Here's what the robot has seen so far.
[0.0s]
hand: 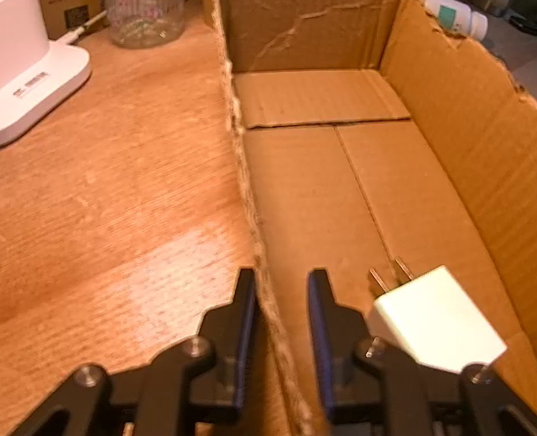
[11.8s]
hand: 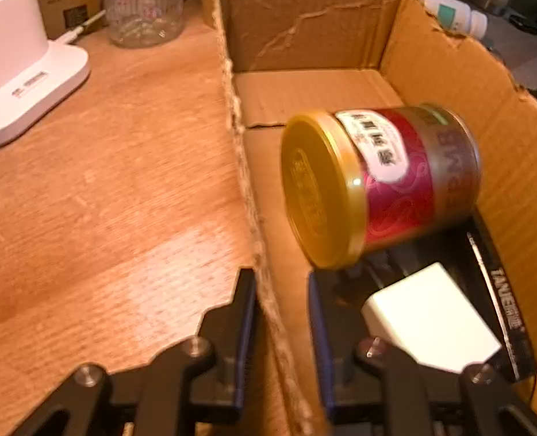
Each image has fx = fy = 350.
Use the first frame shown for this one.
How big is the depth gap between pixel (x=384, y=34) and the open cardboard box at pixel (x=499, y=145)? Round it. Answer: 0.07 m
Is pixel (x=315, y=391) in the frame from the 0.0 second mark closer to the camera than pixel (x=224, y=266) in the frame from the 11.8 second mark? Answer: Yes
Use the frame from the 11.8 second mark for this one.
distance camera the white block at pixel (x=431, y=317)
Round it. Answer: 0.11 m
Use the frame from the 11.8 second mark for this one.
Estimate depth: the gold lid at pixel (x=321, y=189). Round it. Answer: 0.11 m
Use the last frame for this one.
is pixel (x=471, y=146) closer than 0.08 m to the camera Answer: No
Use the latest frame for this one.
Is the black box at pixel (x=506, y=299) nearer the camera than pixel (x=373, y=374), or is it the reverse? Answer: Pixel (x=373, y=374)
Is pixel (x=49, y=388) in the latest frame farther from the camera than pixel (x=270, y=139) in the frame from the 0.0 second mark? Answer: No
